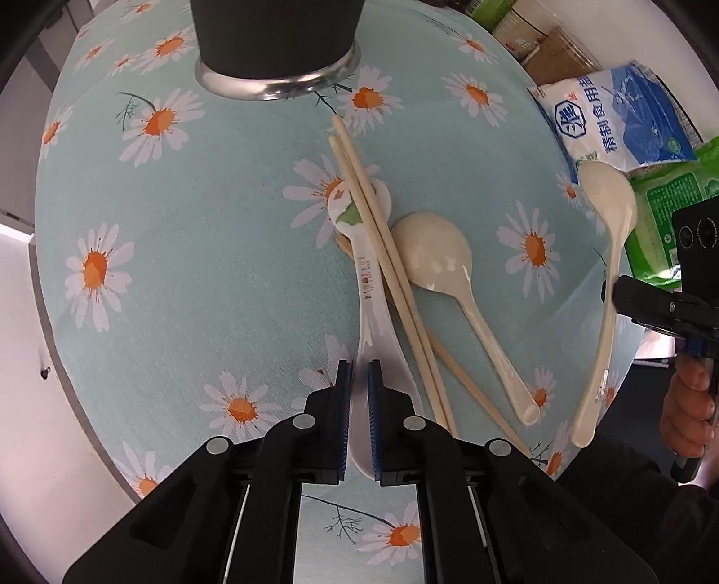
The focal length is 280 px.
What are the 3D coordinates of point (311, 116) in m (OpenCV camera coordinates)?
(-0.029, -0.106, 0.133)

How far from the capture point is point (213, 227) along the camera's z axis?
119 mm

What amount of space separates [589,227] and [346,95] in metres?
0.230

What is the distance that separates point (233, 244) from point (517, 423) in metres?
0.200

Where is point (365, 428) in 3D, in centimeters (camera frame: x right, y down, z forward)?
(0.2, 5.8, 11.7)

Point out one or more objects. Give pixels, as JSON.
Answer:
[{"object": "green packet", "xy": [664, 215]}, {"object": "pale floor", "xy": [27, 359]}]

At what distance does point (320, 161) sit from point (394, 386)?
0.391 ft

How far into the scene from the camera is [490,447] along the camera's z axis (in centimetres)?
6.6

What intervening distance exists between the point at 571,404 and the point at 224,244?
10.43 inches

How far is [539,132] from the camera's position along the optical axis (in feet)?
0.585

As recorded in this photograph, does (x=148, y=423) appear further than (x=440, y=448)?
Yes

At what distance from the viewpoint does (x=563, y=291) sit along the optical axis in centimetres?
16.7

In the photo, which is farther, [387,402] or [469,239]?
[469,239]

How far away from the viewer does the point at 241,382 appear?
0.118 meters

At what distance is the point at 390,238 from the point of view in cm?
12.7

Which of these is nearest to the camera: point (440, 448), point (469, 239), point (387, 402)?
point (440, 448)

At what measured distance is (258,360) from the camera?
0.121m

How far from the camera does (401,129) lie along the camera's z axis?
0.145 metres
